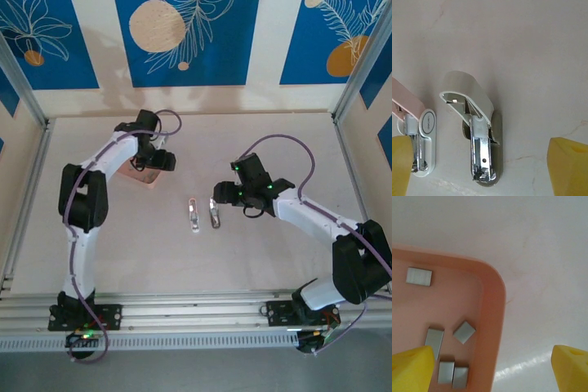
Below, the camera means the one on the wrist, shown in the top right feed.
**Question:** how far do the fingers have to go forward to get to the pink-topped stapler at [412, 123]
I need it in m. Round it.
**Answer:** 0.09

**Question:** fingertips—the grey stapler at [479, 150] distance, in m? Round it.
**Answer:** 0.10

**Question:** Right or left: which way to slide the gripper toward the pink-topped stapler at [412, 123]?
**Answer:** left

